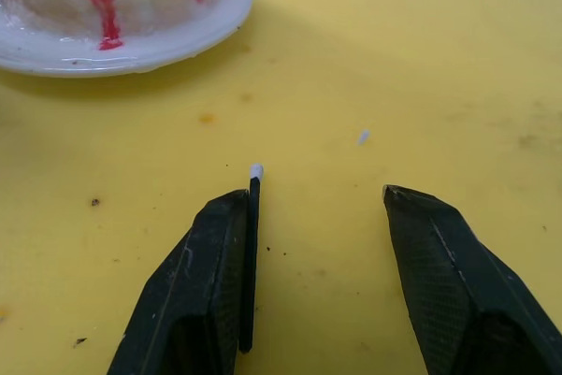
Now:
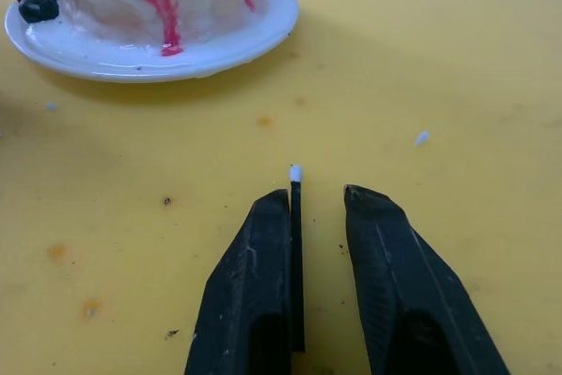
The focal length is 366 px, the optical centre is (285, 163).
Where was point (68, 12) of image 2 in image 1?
[3, 0]
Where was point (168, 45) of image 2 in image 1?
[107, 38]
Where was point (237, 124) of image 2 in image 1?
[178, 121]
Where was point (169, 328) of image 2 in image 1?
[78, 336]
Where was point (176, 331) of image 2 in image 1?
[84, 339]
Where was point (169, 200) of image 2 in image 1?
[97, 201]
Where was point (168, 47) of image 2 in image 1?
[107, 40]
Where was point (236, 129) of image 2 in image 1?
[175, 126]
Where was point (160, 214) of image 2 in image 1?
[86, 216]
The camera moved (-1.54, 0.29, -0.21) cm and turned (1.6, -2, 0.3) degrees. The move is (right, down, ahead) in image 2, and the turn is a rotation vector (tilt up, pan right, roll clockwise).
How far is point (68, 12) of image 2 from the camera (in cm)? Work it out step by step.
Match in image 1: (3, 0)
Lens distortion: small
With the camera's turn undone = (3, 0) rotated by (-1.6, 2, -0.3) degrees = (25, 17)
Shift in x = 25 - 68 = -43 px
Pixels from centre = 25 - 285 = -260 px
Depth = (focal length * move right - pixels from centre * move ahead) / shift = (366 * (-1.54) - (-260) * (-0.21)) / (-43) = (-563.64 - 54.6) / (-43) = -618.24 / (-43) = 14.4 cm
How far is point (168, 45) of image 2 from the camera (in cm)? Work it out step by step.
Match in image 1: (107, 38)
Lens distortion: small
With the camera's turn undone = (107, 38) rotated by (-1.6, 2, -0.3) degrees = (123, 52)
Shift in x = 123 - 168 = -45 px
Pixels from centre = 123 - 285 = -162 px
Depth = (focal length * move right - pixels from centre * move ahead) / shift = (366 * (-1.54) - (-162) * (-0.21)) / (-45) = (-563.64 - 34.02) / (-45) = -597.66 / (-45) = 13.3 cm
